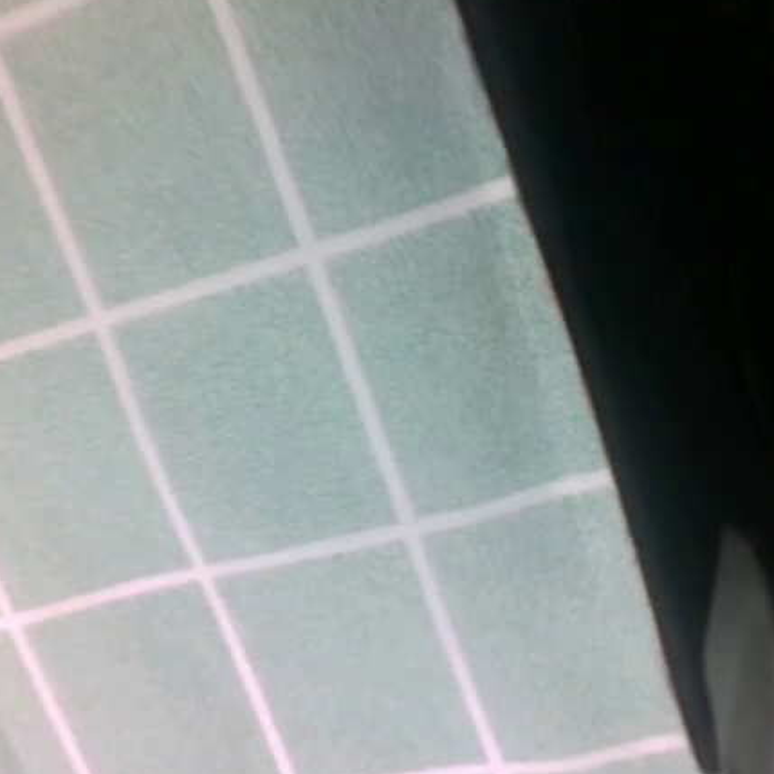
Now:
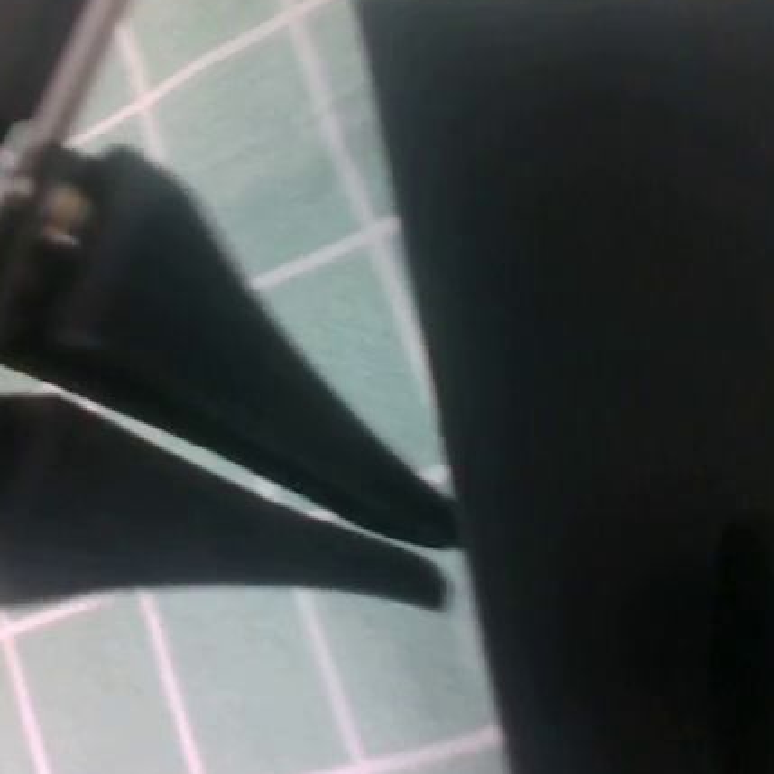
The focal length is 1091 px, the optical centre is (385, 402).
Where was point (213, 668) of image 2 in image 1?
[112, 159]
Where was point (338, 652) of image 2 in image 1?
[292, 123]
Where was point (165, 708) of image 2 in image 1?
[47, 218]
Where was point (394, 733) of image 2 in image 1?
[374, 224]
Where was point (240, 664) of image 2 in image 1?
[151, 151]
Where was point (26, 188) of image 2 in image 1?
out of view
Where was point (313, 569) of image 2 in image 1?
moved
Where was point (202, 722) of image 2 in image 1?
[104, 233]
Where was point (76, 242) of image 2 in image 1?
out of view
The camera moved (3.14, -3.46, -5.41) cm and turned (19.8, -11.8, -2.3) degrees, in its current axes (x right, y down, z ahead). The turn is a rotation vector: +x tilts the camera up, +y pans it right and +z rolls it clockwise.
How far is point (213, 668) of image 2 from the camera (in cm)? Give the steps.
In image 1: (112, 159)
Lens distortion: small
Without the rotation = (112, 159) rotated by (-19.8, 11.8, 2.3) degrees = (349, 537)
Parallax in x = 349 - 213 = 136 px
Pixels from centre = 349 - 385 = -36 px
Depth = (focal length * move right - pixels from centre * move ahead) / parallax = (1091 * 3.14 - (-36) * (-5.41)) / 136 = (3425.74 - 194.76) / 136 = 3230.98 / 136 = 23.8 cm
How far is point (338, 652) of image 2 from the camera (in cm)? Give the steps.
In image 1: (292, 123)
Lens distortion: small
Without the rotation = (292, 123) rotated by (-19.8, 11.8, 2.3) degrees = (523, 508)
Parallax in x = 523 - 338 = 185 px
Pixels from centre = 523 - 385 = 138 px
Depth = (focal length * move right - pixels from centre * move ahead) / parallax = (1091 * 3.14 - 138 * (-5.41)) / 185 = (3425.74 - (-746.58)) / 185 = 4172.32 / 185 = 22.6 cm
